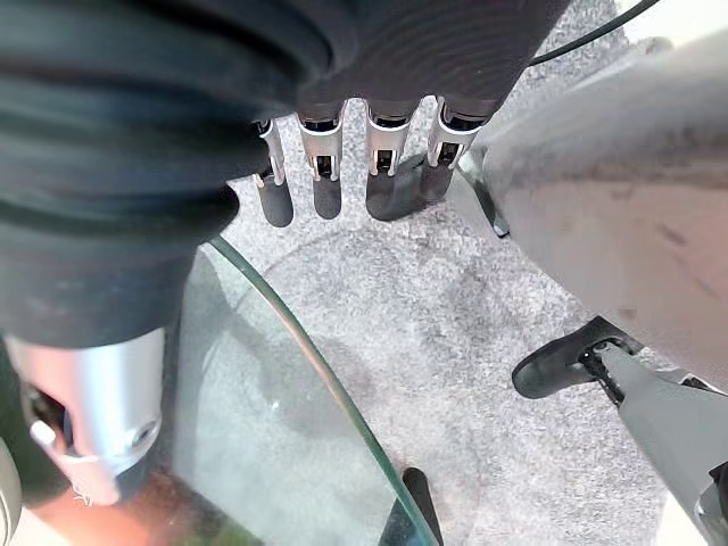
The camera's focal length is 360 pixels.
Seen from the camera, of the surface at column 635, row 328 and the surface at column 589, row 370 the further one is the surface at column 589, row 370.
The surface at column 112, row 168 appears at a camera distance of 38 mm.
As far as I can tell, the surface at column 526, row 379 is 577 mm from the camera.
Measured from the camera, the surface at column 185, row 123 is 42 mm away.
